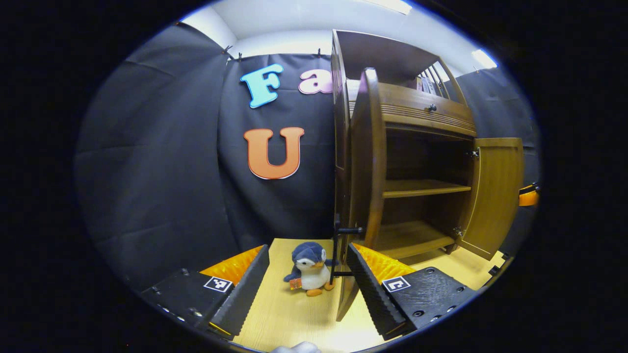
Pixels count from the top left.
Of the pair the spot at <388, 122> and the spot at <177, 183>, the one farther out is the spot at <177, 183>.
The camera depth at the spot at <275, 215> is 32.4 in.
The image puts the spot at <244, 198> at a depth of 30.9 in.
